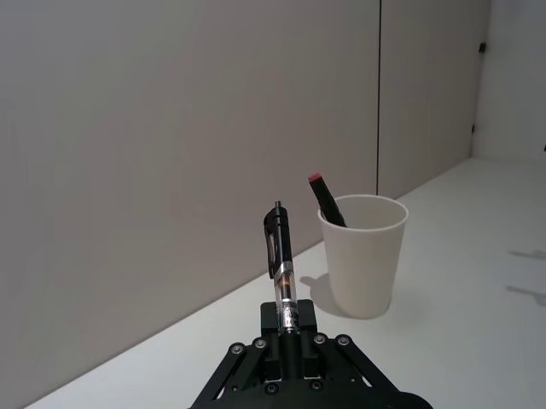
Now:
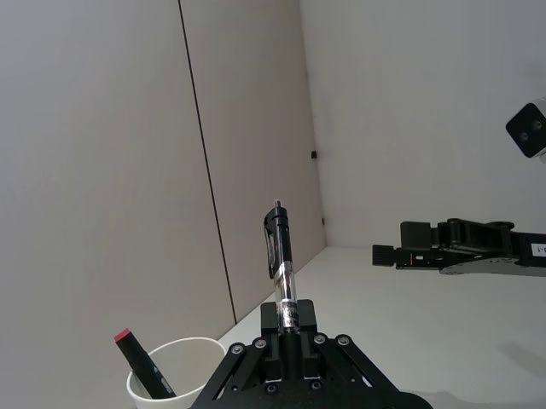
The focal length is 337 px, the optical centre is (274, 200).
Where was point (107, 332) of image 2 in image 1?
[283, 184]
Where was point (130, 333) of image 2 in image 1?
[320, 177]
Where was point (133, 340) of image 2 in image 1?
[323, 184]
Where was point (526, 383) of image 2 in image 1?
out of view
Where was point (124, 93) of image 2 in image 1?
out of view
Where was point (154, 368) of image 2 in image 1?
[338, 211]
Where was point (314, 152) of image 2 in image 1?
[483, 44]
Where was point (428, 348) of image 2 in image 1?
out of view
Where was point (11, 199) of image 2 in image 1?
[229, 45]
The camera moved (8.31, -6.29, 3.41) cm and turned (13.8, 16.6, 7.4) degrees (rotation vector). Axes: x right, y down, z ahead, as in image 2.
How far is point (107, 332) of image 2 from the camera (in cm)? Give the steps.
Match in image 1: (283, 184)
Lens distortion: small
Corrected for the turn = (283, 184) rotated by (-13.8, -16.6, -7.4) degrees = (185, 273)
Parallax in x = 185 - 107 = 78 px
Pixels from centre = 185 - 274 = -89 px
Depth = (focal length · move right - pixels from centre · move ahead) / parallax = (337 · 8.31 - (-89) · 3.41) / 78 = (2800.47 - (-303.49)) / 78 = 3103.96 / 78 = 39.8 cm
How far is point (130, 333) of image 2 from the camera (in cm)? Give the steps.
Match in image 1: (320, 177)
Lens distortion: small
Corrected for the turn = (320, 177) rotated by (-13.8, -16.6, -7.4) degrees = (223, 260)
Parallax in x = 223 - 130 = 93 px
Pixels from centre = 223 - 274 = -51 px
Depth = (focal length · move right - pixels from centre · move ahead) / parallax = (337 · 8.31 - (-51) · 3.41) / 93 = (2800.47 - (-173.91)) / 93 = 2974.38 / 93 = 32.0 cm
